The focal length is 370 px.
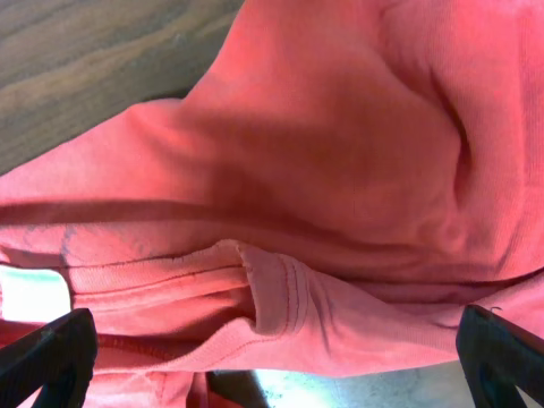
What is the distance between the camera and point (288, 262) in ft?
0.518

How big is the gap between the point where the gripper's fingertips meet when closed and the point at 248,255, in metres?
0.062

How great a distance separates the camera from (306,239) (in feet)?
0.559

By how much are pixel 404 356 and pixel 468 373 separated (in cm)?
6.9

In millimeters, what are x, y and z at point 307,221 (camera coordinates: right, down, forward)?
(17, 8, 172)

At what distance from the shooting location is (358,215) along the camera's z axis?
0.554ft

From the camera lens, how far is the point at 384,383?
164mm

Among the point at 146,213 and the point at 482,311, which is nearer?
the point at 482,311

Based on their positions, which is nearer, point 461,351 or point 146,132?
point 461,351

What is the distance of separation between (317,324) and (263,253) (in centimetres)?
3.7

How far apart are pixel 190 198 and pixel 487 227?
136mm

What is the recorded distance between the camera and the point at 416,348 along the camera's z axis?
6.12 inches

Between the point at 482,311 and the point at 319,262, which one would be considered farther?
the point at 319,262

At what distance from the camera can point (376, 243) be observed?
16.8 centimetres

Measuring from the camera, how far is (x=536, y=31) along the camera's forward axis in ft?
0.542

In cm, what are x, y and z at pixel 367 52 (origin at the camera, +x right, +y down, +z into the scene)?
(4.5, -7.1, 17.1)

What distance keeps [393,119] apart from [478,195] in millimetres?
51

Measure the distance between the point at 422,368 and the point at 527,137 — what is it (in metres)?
0.113

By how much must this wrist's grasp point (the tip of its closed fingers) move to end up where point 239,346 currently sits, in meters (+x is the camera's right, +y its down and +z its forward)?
(-0.014, 0.025, 0.060)

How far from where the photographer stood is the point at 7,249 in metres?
0.179

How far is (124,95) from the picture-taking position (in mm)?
189

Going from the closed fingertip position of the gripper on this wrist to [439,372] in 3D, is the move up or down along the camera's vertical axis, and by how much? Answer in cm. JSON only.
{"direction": "down", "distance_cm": 4.0}

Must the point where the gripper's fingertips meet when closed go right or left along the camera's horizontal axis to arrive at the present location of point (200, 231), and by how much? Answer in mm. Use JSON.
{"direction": "left", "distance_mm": 34}

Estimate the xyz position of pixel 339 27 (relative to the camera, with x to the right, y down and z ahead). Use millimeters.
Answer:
(31, -82, 170)

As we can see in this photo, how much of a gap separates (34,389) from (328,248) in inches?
4.80
